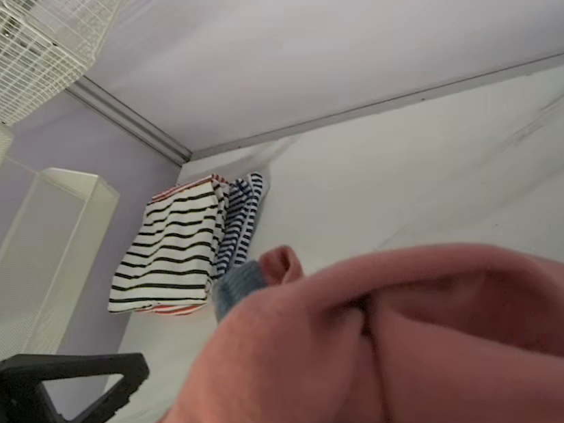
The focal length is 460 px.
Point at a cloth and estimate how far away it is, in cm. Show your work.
Position in the image: (168, 263)
Edge pixels: (158, 306), (180, 185)
Size in the image = √((180 - 158)² + (306 - 185)²) = 123 px
Physical size ≈ 16.8 cm
Depth = focal length × physical size / size in the image = 460 × 16.8 / 123 = 62.8 cm
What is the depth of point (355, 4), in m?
0.489
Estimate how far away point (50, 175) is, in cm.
70.5
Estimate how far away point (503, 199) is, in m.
0.424
